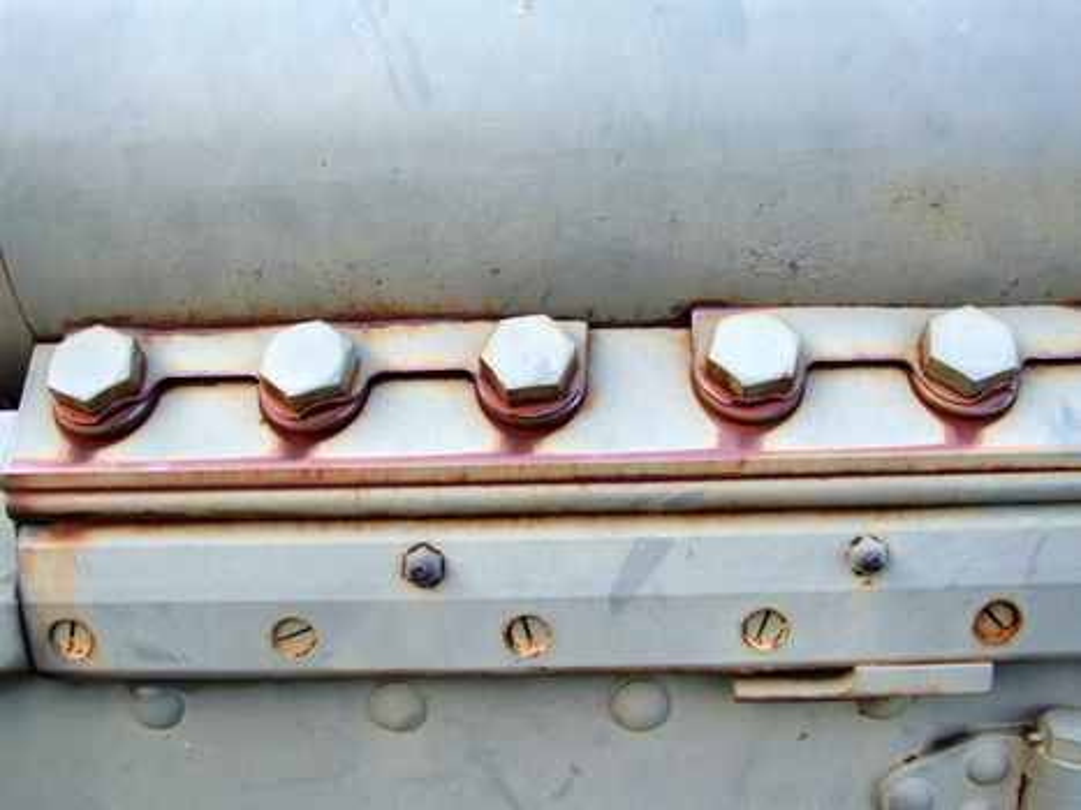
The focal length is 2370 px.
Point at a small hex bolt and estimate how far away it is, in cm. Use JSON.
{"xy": [968, 352], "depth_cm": 78.1}
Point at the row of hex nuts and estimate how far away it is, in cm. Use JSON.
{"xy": [535, 362], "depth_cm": 78.1}
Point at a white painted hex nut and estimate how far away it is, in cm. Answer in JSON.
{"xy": [309, 364], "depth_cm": 78.4}
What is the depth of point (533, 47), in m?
0.798
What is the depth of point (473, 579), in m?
0.781
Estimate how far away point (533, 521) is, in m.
0.782
